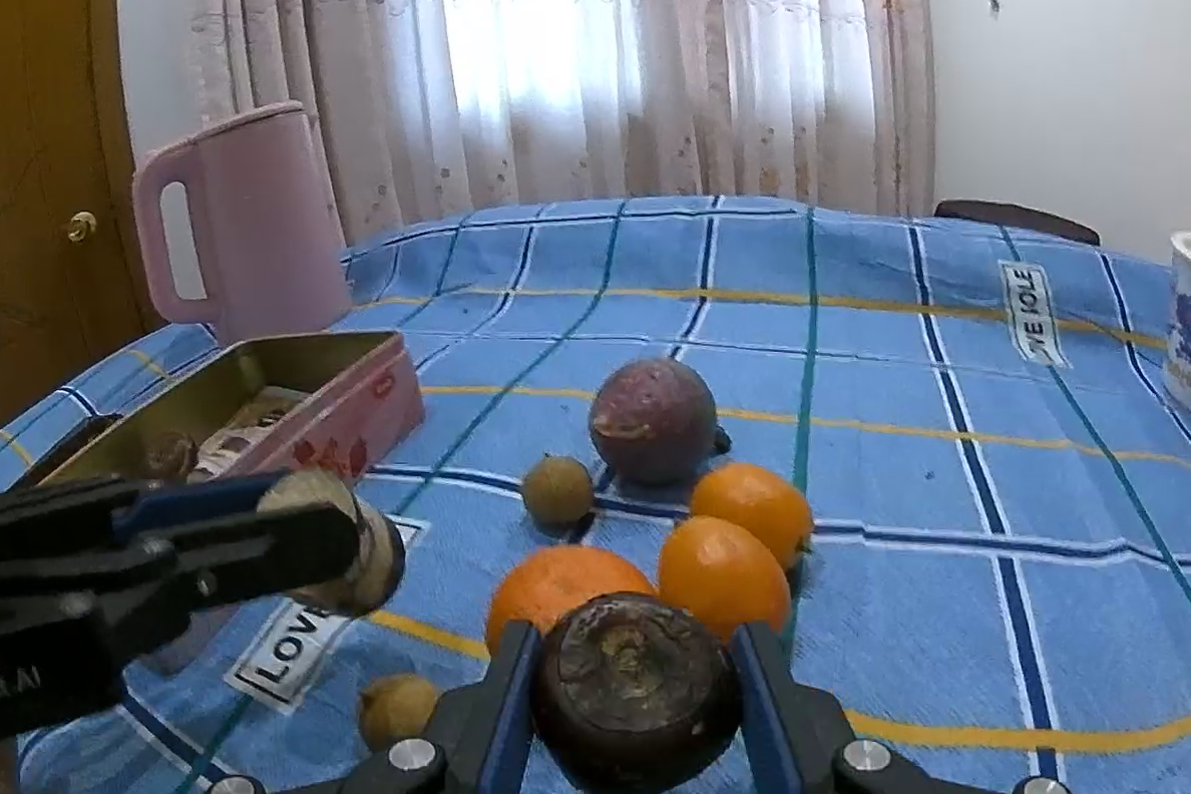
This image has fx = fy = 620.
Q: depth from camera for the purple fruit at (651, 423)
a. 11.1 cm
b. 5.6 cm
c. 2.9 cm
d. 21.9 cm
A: d
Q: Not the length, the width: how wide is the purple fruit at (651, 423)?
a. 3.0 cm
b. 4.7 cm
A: b
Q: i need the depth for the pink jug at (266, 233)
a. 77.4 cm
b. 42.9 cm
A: b
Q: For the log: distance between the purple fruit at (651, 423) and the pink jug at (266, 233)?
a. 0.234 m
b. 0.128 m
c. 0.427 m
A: c
